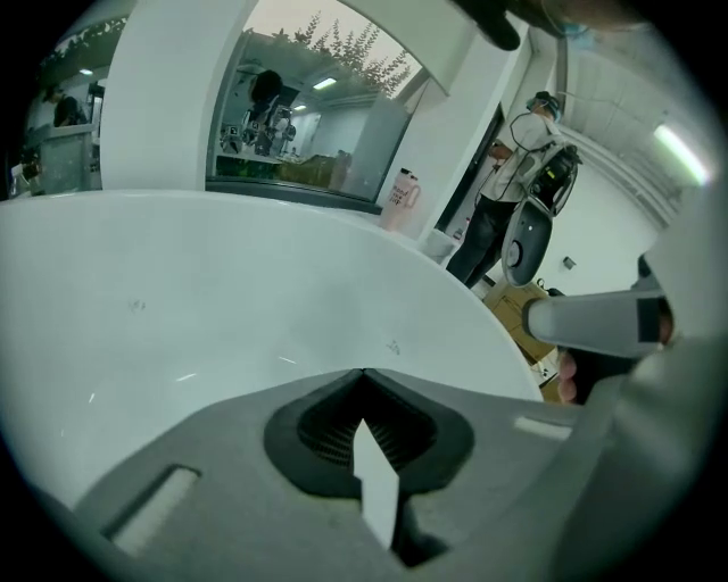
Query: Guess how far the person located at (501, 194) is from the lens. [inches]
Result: Approx. 27.9 inches
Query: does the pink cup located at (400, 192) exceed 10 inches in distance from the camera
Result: Yes
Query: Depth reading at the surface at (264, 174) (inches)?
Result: Approx. 23.2 inches
